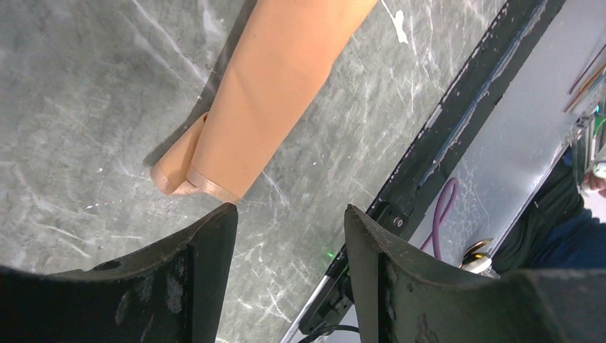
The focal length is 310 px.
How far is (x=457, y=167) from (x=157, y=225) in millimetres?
412

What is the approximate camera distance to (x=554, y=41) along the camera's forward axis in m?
0.478

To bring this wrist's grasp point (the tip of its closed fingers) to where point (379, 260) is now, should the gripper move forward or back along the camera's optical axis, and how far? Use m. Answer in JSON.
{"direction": "back", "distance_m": 0.066}

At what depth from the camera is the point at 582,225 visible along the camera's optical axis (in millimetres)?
893

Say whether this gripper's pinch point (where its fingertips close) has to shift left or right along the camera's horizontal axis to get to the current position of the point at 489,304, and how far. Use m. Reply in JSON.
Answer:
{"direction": "right", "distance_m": 0.031}

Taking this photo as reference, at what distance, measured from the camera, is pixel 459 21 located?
0.333 meters

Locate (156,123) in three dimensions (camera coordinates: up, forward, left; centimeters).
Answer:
(3.3, 20.3, 9.6)

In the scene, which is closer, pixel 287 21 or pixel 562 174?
pixel 287 21

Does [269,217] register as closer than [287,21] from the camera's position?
No

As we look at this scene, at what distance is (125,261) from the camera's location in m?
0.081

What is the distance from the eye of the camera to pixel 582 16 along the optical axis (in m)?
0.495

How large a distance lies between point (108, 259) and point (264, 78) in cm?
17.1

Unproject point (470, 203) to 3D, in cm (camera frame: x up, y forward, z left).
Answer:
(-5.3, 54.4, -29.9)

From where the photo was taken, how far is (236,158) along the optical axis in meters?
0.214

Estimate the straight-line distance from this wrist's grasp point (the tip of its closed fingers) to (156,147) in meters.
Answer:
0.116

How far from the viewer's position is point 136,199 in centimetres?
21.6

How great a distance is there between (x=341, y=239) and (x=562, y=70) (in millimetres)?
514

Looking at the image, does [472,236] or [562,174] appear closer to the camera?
[472,236]

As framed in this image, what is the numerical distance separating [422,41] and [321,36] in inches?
6.10

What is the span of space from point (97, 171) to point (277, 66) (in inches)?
5.30

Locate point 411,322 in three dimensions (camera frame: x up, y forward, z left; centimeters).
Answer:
(-3.1, 6.3, -2.2)

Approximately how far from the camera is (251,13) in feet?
0.666

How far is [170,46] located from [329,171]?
18.2cm

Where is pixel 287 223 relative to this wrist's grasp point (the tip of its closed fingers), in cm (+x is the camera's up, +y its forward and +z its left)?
(-3.3, 16.1, 0.9)

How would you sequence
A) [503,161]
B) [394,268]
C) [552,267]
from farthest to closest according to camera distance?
[552,267] > [503,161] > [394,268]

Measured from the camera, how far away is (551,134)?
0.649 meters

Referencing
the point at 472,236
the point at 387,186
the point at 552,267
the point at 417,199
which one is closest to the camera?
the point at 387,186
